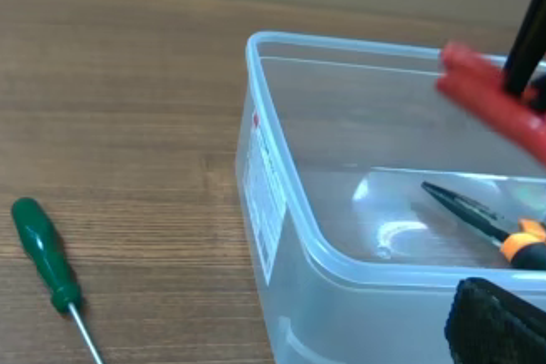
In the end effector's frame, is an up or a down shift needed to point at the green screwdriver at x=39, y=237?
In the tool frame, the vertical direction toward the green screwdriver at x=39, y=237 is down.
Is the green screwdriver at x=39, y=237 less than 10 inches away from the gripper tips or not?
yep
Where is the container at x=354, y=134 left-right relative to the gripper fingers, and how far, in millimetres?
For the container at x=354, y=134: 108 millimetres to the right.
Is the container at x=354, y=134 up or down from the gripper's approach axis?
For pointing at the container at x=354, y=134, the required vertical shift in the gripper's own frame is down.
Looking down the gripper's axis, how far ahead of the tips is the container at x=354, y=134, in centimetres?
Something like 26.2 centimetres.
